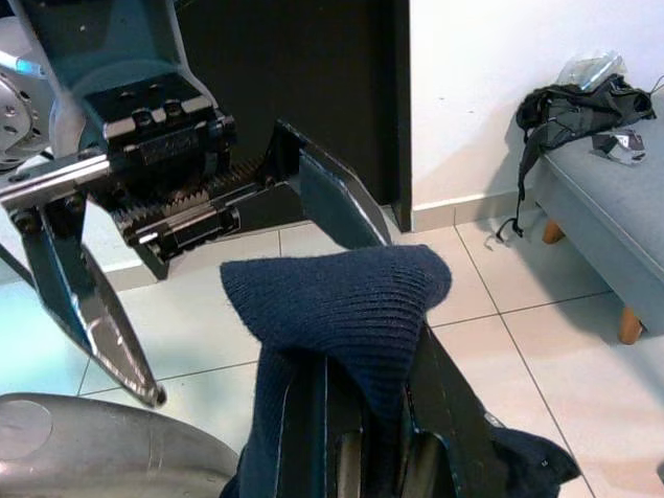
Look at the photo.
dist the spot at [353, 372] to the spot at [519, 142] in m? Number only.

1.154

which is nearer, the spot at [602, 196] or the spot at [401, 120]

spot at [602, 196]

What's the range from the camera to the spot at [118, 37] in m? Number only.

0.146

